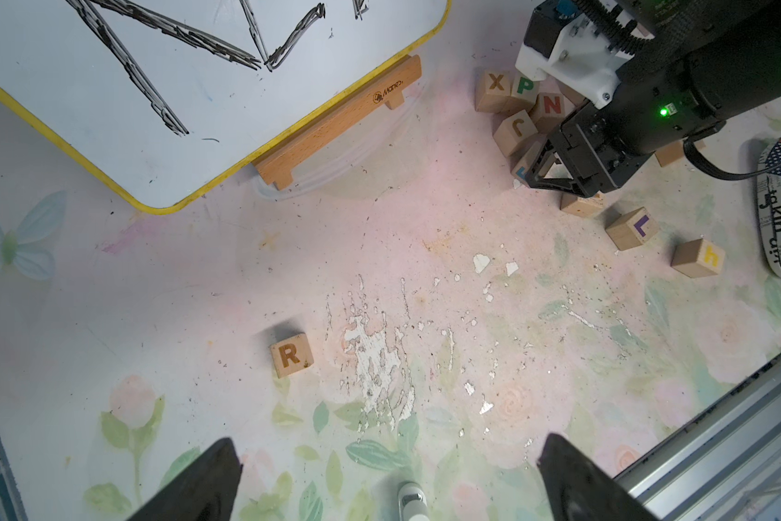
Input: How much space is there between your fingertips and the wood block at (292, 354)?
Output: 0.212 m
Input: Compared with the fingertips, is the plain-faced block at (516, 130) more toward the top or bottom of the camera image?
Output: Top
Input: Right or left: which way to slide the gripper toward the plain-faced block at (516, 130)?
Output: Right
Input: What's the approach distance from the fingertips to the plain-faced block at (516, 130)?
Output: 0.300 m
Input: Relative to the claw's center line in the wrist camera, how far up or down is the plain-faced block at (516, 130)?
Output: 0.057 m up
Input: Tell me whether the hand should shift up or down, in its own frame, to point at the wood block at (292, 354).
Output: Down
